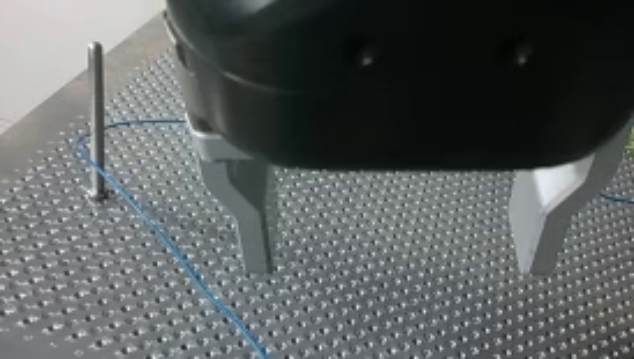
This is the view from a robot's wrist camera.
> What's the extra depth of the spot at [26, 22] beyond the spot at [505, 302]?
around 106.3 centimeters
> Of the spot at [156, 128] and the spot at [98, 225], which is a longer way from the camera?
the spot at [156, 128]
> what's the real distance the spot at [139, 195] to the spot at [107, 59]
around 29.4 centimeters
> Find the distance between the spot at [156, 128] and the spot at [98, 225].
around 18.5 centimeters
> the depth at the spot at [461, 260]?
around 70.7 centimeters
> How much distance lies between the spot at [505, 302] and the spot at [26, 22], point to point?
around 145.5 centimeters
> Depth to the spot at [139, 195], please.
around 70.5 centimeters
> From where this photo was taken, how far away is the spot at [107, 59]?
around 92.6 centimeters
